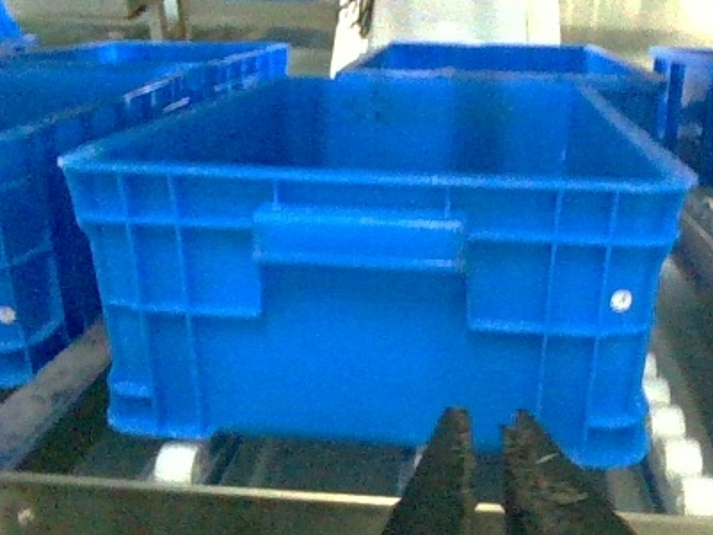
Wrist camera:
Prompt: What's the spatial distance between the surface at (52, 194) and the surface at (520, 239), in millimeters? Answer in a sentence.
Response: Going straight from the surface at (52, 194) to the surface at (520, 239) covers 316 millimeters.

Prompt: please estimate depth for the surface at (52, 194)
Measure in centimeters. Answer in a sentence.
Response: The estimated depth of the surface at (52, 194) from the camera is 48.5 centimeters.

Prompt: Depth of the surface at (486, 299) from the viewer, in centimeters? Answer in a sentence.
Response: The distance from the camera to the surface at (486, 299) is 35.4 centimeters.

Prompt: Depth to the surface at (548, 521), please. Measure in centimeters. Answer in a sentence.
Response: The surface at (548, 521) has a depth from the camera of 7.4 centimeters.

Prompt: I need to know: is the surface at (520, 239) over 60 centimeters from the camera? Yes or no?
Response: no

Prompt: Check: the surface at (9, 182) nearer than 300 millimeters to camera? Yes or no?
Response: no

